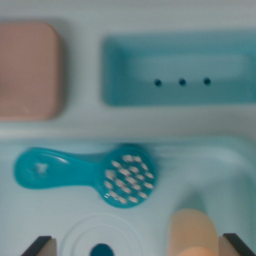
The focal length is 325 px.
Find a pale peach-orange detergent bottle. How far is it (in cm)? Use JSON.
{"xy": [194, 232], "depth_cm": 17.4}
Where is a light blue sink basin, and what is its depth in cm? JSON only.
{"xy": [244, 176], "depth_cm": 21.8}
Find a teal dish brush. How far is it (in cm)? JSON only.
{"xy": [89, 176], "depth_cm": 22.3}
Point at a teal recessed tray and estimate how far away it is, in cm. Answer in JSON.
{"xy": [190, 67], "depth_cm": 21.2}
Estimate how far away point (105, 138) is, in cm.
18.2
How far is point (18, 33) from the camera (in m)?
0.16
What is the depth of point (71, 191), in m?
0.23
